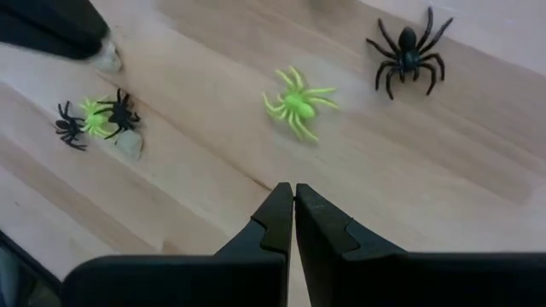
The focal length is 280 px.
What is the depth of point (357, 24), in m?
0.11
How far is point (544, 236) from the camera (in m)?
0.10
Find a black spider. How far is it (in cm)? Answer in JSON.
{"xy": [408, 58], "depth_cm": 10.4}
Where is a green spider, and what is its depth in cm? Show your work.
Pixel: (95, 119)
Opposite edges: (93, 101), (96, 136)
Span in the image = √((96 - 93)² + (136 - 101)²) = 35 px
True span ≈ 2.2 cm
Distance from the camera = focal length · true span / span in the image = 280 · 2.2 / 35 = 17.6 cm
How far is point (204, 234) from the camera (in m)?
0.17
